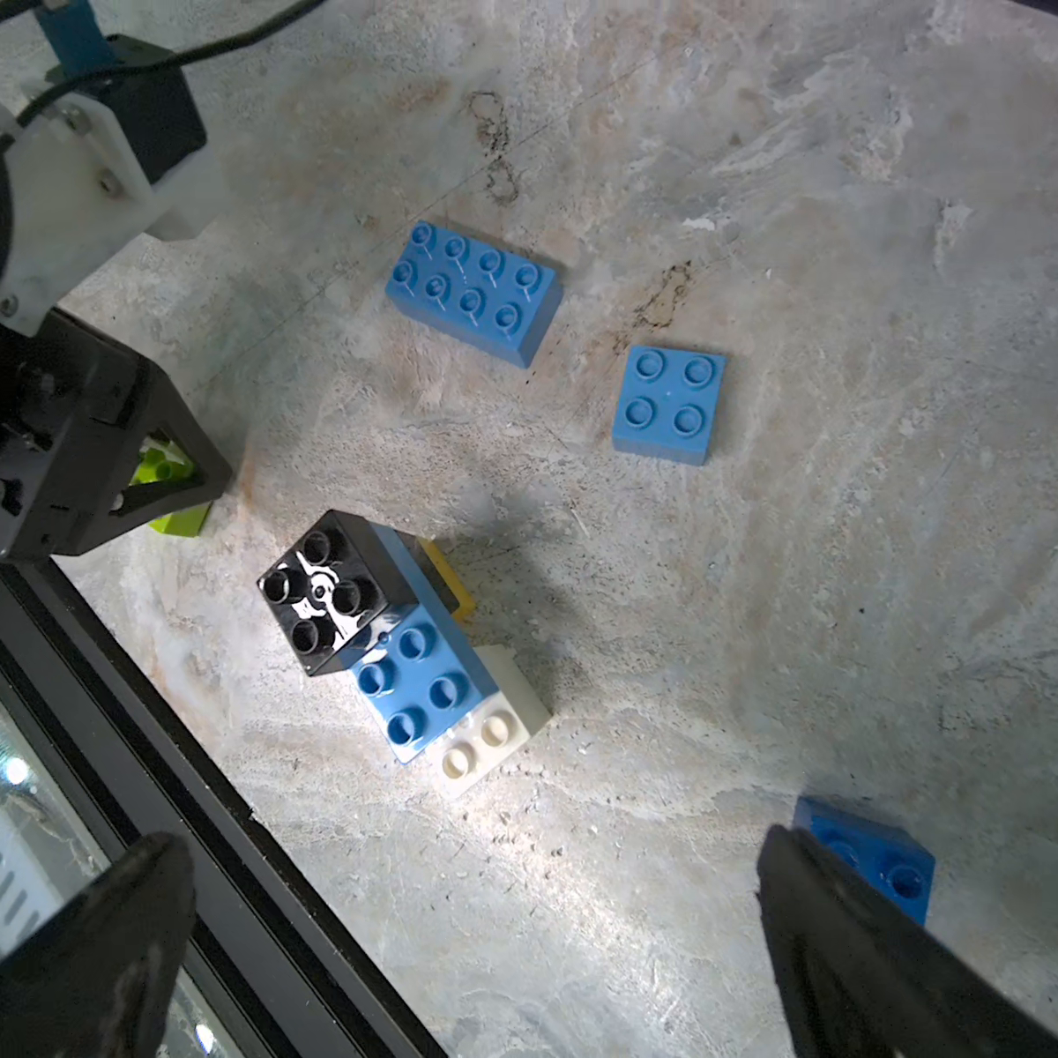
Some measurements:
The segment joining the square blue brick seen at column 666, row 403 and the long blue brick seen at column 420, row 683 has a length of 117 mm.
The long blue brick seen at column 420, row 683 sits 173 mm from the camera.
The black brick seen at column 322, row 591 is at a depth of 170 mm.
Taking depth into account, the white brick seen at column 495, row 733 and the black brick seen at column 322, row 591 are 74 mm apart.
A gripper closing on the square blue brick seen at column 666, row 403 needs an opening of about 31 mm.
